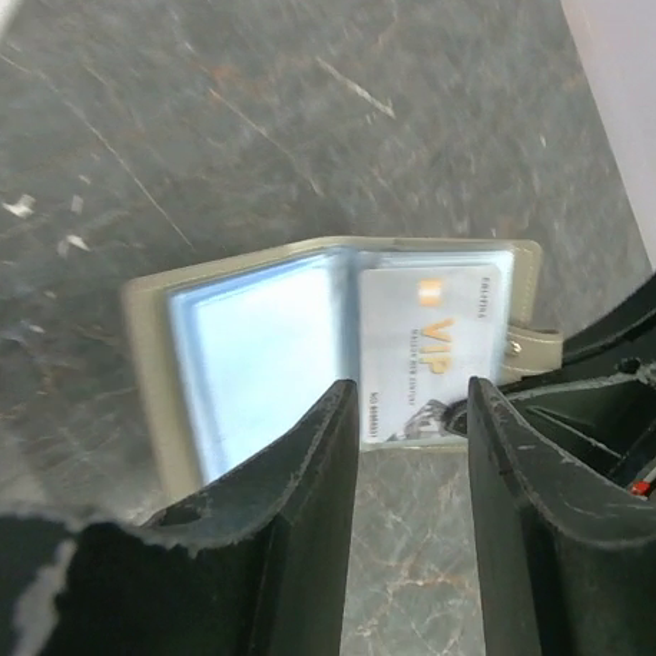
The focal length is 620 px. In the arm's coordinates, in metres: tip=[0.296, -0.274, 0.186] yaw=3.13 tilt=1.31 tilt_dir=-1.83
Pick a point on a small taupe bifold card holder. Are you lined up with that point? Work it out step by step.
Small taupe bifold card holder: at (394, 312)
Spot straight below the gripper: (232, 430)
Gap right in the picture ≈ 0.044 m
Gap up in the picture ≈ 0.045 m
Picture right, in the arm's axes = (cos(yaw), sin(yaw)) = (cos(3.13), sin(3.13)) = (-1.000, 0.012)
Picture up, in the arm's axes = (-sin(yaw), cos(yaw)) = (-0.012, -1.000)
Move = gap right × picture right + gap up × picture up = 0.044 × (-1.000, 0.012) + 0.045 × (-0.012, -1.000) = (-0.045, -0.044) m
New position = tip + move = (0.296, -0.274) + (-0.045, -0.044) = (0.251, -0.318) m
Length of the move = √((-0.045)² + (-0.044)²) = 0.063 m
Lined up (within 0.02 m)? 0.063 ≥ 0.02, so no
